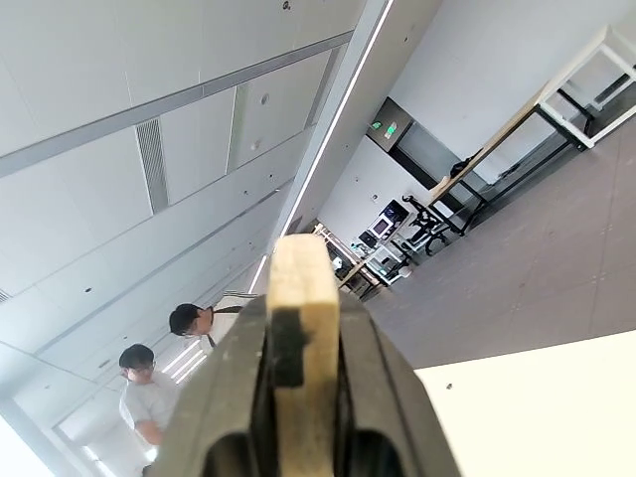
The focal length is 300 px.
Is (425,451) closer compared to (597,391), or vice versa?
(425,451)

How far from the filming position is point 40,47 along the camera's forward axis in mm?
1248

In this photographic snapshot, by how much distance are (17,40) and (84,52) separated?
0.264 m

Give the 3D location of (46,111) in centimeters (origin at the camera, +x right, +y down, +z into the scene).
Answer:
(-129.9, -71.9, 143.7)

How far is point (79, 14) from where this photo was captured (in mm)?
1275

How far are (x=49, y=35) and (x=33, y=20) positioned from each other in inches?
3.08

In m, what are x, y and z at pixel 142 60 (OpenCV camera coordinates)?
(-0.915, -1.062, 1.594)

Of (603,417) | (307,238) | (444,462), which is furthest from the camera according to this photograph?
(603,417)

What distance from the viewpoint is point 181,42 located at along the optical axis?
66.08 inches

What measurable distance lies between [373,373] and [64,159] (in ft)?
7.294

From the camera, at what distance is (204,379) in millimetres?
62

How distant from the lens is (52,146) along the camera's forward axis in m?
1.579

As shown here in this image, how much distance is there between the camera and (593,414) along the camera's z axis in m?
0.296

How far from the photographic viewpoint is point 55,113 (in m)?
1.473

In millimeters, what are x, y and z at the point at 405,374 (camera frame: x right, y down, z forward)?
(19, 24, 63)

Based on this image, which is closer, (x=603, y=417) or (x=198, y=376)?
(x=198, y=376)

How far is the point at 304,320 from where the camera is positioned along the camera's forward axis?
0.203 feet

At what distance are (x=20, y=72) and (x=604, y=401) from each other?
6.767 feet

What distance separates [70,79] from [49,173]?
21.62 inches

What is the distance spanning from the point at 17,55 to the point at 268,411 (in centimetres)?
189.4

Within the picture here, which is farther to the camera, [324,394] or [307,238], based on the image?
[307,238]

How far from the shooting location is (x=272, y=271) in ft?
0.243

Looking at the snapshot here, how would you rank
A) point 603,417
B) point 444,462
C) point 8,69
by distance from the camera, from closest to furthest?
point 444,462 → point 603,417 → point 8,69
